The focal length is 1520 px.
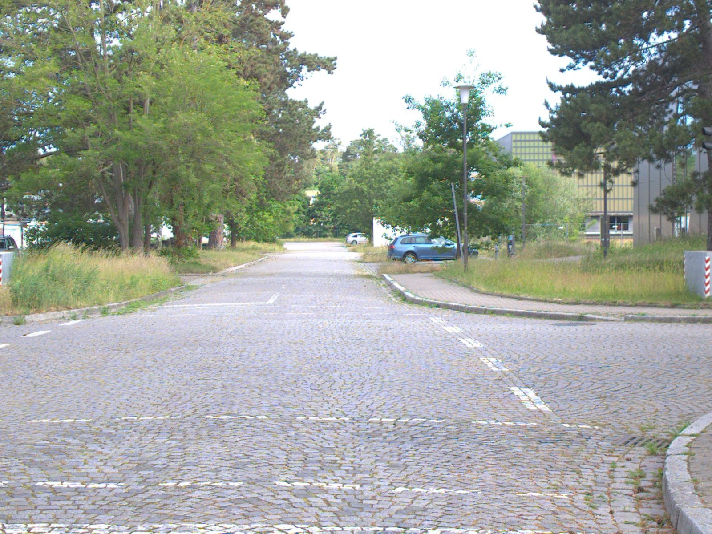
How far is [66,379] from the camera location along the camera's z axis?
604 inches

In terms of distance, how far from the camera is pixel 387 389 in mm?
14179

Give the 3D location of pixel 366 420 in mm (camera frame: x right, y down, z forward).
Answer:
(80, 1214, 12123)

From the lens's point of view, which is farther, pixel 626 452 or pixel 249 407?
pixel 249 407

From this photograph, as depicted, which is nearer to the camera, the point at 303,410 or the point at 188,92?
the point at 303,410

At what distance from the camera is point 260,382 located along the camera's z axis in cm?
1480

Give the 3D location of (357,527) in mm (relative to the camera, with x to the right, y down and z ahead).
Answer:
(6, 1376, 8113)

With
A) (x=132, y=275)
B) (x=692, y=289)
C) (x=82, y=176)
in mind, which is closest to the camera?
(x=692, y=289)

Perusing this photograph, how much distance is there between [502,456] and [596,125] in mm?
32452

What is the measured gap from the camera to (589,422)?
1247 centimetres

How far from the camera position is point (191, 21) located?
6475cm

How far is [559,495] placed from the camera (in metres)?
9.21

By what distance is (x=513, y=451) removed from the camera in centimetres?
1080

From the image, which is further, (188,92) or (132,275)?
(188,92)

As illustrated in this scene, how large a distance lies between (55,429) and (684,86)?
34446 mm

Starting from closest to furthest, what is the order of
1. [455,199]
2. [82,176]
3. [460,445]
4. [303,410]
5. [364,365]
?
[460,445]
[303,410]
[364,365]
[455,199]
[82,176]

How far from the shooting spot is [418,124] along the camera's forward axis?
55809mm

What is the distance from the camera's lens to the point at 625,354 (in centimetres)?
1832

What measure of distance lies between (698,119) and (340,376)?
1154 inches

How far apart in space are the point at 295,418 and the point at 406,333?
9860 millimetres

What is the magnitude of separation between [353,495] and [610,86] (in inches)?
1497

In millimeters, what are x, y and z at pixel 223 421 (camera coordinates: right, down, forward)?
(-1034, 1199, 11901)

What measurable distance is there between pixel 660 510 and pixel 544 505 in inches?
26.2
